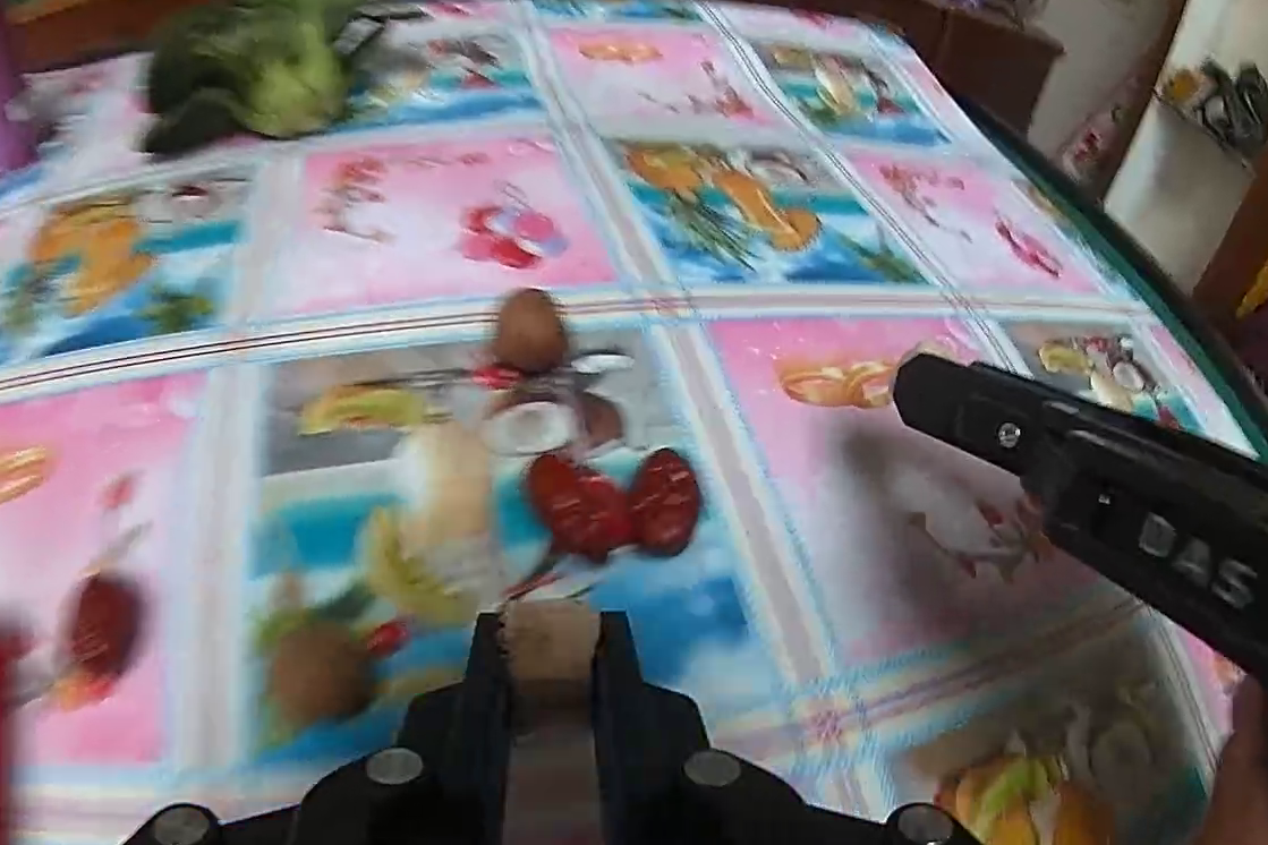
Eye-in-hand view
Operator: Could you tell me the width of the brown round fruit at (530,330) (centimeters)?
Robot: 2.1
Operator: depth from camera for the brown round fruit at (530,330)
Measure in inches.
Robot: 8.1
